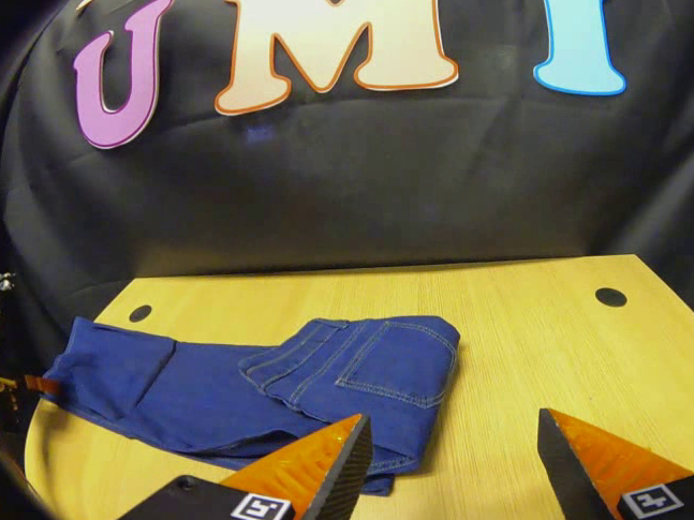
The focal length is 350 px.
Range to the jeans seen at (249,391)?
~389 mm
How much farther off is the table seen at (580,359) than the point at (286,504)?
~271 mm
Tell me whether the point at (336,100) is closer to the camera than the point at (395,445). Write 1 for yes and 0 for no.
0
